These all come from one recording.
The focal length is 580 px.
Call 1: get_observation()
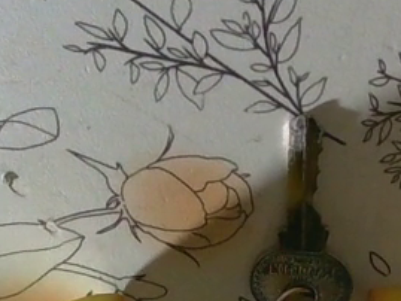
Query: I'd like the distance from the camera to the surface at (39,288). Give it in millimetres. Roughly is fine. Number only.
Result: 95
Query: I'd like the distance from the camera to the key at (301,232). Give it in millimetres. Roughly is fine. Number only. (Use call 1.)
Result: 89
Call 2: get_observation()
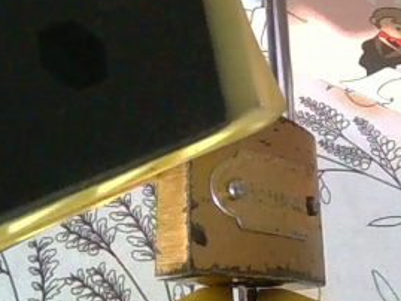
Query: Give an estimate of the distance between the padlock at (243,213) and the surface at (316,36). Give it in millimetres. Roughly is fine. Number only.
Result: 83
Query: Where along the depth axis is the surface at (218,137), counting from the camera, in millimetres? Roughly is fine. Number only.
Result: 50
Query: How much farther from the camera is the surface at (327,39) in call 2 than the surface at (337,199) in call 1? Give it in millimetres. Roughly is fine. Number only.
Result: 61
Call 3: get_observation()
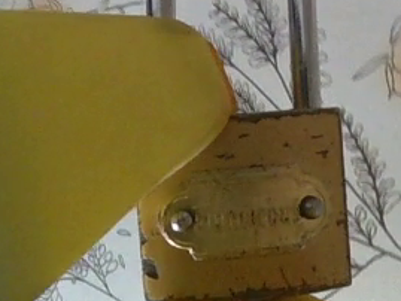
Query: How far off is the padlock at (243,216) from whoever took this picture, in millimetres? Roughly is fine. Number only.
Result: 81
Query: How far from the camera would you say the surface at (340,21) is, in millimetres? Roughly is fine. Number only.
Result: 133
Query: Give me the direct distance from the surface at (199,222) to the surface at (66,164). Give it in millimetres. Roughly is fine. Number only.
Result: 23
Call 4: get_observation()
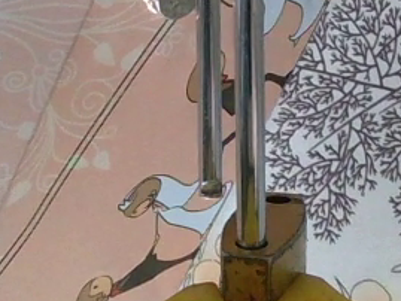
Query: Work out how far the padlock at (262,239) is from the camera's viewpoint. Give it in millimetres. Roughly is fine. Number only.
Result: 89
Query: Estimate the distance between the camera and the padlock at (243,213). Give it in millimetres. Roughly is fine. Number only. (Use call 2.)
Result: 79
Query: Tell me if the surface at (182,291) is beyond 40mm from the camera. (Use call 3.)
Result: yes
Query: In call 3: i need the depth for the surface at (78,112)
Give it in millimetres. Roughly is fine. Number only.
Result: 66
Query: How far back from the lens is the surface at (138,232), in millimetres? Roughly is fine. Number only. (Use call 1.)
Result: 90
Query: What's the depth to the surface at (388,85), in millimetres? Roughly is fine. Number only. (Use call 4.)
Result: 134
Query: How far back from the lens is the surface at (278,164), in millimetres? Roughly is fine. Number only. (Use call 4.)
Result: 152
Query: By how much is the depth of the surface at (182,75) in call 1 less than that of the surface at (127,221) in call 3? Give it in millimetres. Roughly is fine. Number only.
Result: 90
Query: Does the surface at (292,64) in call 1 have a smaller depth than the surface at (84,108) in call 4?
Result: yes
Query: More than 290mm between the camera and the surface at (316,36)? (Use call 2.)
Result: no
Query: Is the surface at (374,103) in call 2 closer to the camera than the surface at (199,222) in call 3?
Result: no
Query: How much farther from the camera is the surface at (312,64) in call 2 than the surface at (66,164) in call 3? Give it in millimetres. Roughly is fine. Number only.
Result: 95
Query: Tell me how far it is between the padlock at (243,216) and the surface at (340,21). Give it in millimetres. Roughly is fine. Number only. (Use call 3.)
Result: 70
